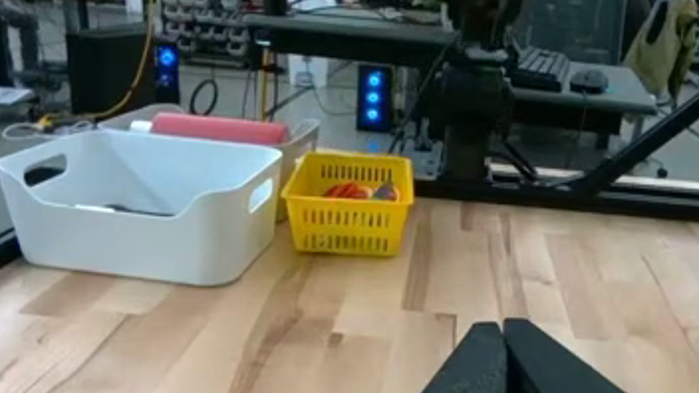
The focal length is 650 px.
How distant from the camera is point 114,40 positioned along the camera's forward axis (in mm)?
3796

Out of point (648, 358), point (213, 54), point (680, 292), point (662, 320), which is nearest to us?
point (648, 358)

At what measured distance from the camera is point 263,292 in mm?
516

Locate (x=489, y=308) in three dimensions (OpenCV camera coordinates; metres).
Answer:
(0.111, 0.089, 0.496)

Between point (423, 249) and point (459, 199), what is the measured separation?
0.16 m

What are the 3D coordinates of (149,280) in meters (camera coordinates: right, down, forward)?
(-0.155, 0.068, 0.530)

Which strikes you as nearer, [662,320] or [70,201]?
[662,320]

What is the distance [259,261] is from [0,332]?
19.4cm

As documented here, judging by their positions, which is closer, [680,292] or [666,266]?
[680,292]

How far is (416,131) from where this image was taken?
2.605ft

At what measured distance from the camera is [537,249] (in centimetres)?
61.0

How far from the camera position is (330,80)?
12.071 ft

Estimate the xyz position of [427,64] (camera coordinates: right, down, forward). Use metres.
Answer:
(0.141, -0.231, 1.138)

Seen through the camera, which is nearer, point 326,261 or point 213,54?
point 326,261

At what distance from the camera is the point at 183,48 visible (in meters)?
4.68

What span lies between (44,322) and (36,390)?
0.08 metres

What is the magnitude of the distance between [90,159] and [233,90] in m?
3.93

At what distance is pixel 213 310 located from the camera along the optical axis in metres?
0.49

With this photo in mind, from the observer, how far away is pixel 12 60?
4.10m

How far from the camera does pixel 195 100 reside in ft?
13.38

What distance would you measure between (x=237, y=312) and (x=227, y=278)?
4.8 cm

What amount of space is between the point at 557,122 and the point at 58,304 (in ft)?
2.87

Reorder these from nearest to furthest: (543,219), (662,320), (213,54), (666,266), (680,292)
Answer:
(662,320) < (680,292) < (666,266) < (543,219) < (213,54)
